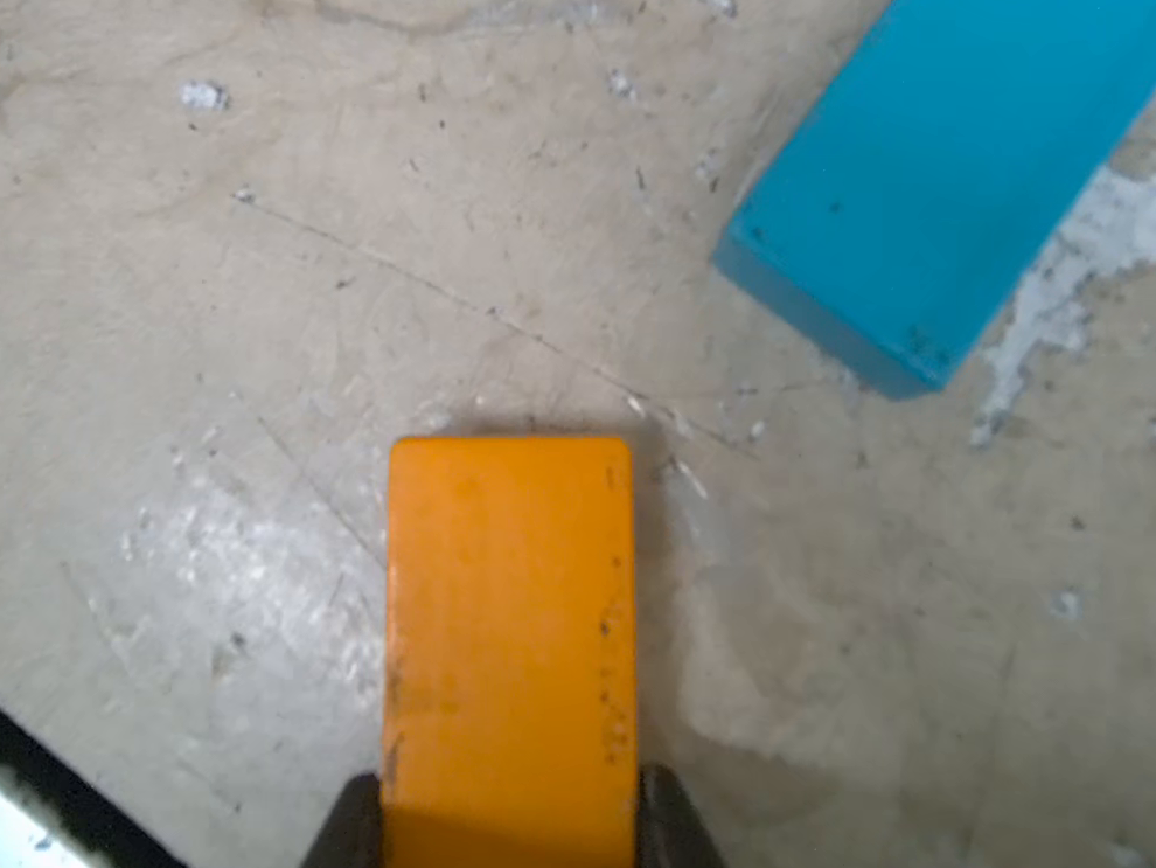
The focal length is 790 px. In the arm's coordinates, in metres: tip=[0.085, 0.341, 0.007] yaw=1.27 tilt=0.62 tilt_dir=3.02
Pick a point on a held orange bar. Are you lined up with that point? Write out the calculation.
Held orange bar: at (510, 618)
Going straight down, the gripper lands at: (505, 820)
Gap right in the image ≈ 0.001 m
Gap up in the image ≈ 0.022 m
Image right, in the arm's axes = (cos(yaw), sin(yaw)) = (cos(1.27), sin(1.27)) = (0.296, 0.955)
Image up, in the arm's axes = (-sin(yaw), cos(yaw)) = (-0.955, 0.296)
Move = gap right × image right + gap up × image up = 0.001 × (0.296, 0.955) + 0.022 × (-0.955, 0.296) = (-0.021, 0.007) m
Target = tip + move = (0.085, 0.341) + (-0.021, 0.007) = (0.064, 0.348) m
Length of the move = √((-0.021)² + 0.007²) = 0.022 m
Lined up (within 0.02 m)? 0.022 ≥ 0.02, so no
